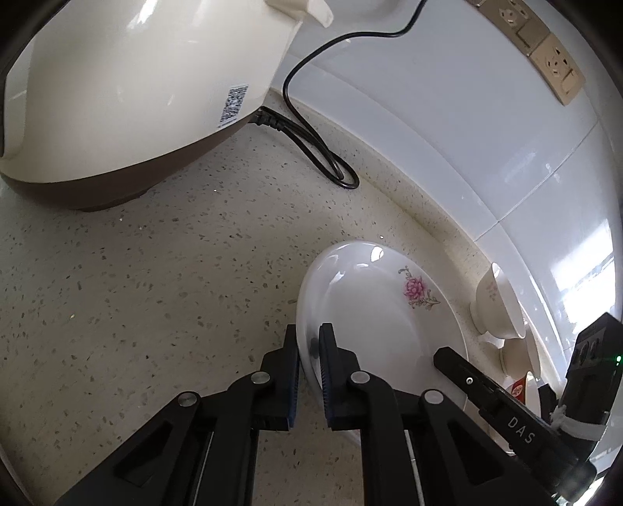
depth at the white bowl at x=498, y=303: 210 mm
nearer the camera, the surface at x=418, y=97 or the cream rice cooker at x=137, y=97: the cream rice cooker at x=137, y=97
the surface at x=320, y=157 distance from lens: 270 mm
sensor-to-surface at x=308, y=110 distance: 263 mm
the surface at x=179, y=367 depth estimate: 94 mm
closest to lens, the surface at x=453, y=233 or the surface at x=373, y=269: the surface at x=373, y=269
